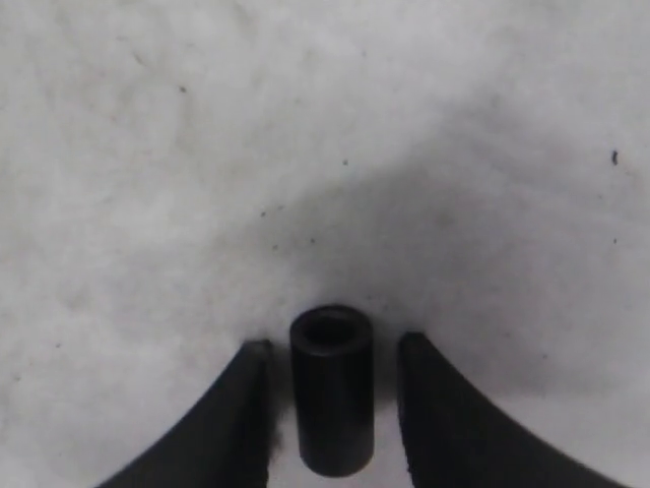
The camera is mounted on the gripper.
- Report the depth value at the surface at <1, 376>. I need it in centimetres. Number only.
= 11.5
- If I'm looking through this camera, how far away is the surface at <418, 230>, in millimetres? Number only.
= 100
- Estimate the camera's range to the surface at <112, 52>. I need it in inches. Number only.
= 3.3
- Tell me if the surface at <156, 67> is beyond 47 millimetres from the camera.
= Yes
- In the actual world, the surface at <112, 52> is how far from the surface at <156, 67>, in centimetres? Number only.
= 0.7
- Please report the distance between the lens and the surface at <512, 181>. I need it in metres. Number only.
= 0.095
